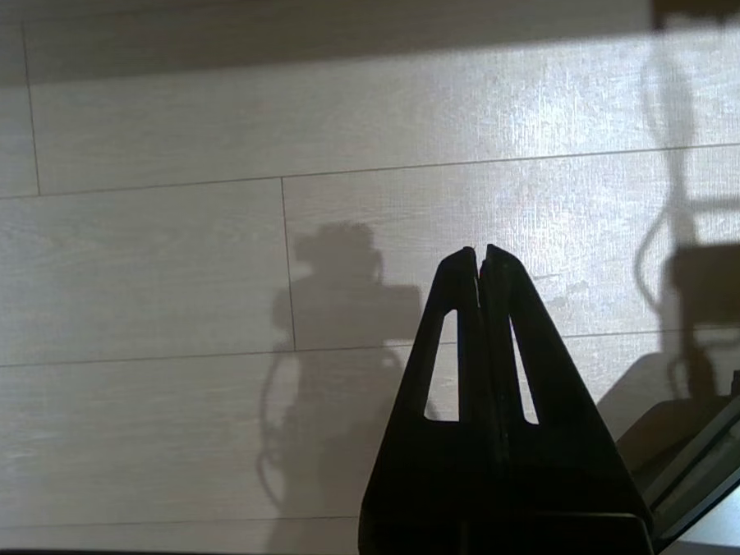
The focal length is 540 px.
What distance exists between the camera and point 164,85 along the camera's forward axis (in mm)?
628

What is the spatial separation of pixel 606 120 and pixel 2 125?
68.0 cm

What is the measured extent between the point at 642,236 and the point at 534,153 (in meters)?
0.147

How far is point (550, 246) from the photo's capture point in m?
0.562

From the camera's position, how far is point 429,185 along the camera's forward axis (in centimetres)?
58.2

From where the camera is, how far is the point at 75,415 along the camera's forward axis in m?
0.666

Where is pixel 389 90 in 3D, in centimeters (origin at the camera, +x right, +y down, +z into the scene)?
(2.4, -20.4, 58.5)

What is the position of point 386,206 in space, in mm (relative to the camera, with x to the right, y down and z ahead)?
(21, -78, 592)

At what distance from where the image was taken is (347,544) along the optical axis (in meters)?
0.617

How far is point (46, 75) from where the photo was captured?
0.650m

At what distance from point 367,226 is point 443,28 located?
0.750 feet

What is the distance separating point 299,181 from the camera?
60.7 centimetres

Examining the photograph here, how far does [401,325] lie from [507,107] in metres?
0.265

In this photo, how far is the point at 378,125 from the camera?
589 mm

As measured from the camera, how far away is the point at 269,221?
0.616 meters

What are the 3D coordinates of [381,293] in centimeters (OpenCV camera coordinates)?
(1.5, 1.8, 59.7)

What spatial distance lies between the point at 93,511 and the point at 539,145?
2.205ft

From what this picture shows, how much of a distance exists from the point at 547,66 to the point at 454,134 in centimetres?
12.1
